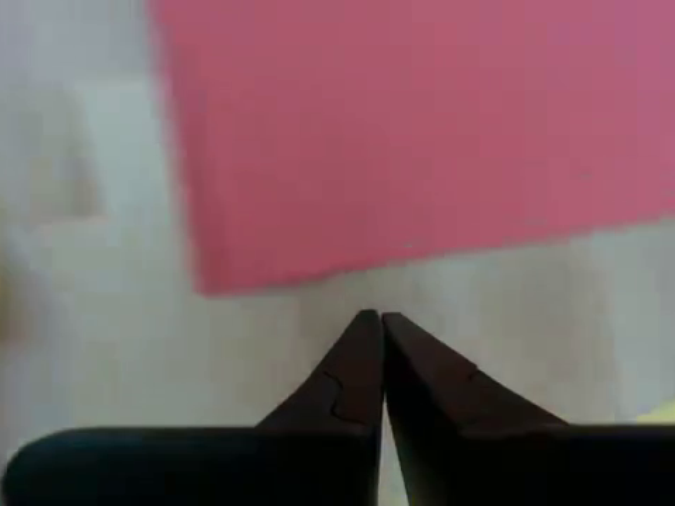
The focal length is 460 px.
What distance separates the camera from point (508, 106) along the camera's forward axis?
12.3 centimetres

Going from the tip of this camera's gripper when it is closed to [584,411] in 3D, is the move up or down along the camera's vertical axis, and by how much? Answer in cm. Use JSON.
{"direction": "down", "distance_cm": 2.6}

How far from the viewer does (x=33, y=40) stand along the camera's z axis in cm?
10.5

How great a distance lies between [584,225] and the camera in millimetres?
128

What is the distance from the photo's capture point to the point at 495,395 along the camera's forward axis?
0.065m

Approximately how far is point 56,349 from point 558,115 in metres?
0.142

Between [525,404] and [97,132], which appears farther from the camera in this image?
[97,132]

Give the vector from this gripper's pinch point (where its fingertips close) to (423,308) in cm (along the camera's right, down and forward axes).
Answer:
(1.1, -0.4, 1.1)

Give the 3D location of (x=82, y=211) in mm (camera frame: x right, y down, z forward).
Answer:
(-59, -10, 106)

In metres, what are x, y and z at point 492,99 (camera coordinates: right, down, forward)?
(0.042, -0.042, 0.123)

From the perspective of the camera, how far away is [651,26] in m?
0.130

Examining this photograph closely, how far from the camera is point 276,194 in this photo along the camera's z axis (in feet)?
0.372

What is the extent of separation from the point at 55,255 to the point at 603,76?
151 mm

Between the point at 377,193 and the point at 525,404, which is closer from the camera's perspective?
the point at 525,404

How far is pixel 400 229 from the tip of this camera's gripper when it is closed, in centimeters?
2.7

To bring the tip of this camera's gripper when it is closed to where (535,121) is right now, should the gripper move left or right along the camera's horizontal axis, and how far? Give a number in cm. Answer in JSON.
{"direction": "right", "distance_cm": 4.3}

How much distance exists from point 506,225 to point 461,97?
0.036 meters

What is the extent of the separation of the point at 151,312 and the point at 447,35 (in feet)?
0.340

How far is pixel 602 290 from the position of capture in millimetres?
129

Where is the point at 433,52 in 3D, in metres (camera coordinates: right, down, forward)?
(0.025, -0.053, 0.120)

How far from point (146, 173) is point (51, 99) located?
27mm

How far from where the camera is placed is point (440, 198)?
0.395ft

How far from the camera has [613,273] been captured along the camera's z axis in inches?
5.11

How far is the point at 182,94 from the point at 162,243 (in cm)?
3.6
